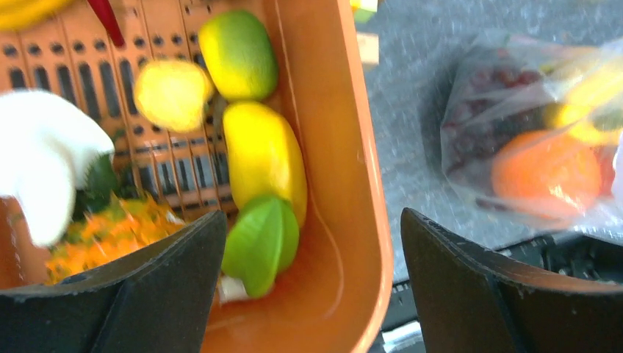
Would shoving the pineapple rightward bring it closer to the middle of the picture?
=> yes
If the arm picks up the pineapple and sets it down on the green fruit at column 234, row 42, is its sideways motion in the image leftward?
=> no
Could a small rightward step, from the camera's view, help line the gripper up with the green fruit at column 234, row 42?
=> no
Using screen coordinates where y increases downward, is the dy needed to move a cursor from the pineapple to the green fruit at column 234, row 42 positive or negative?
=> negative
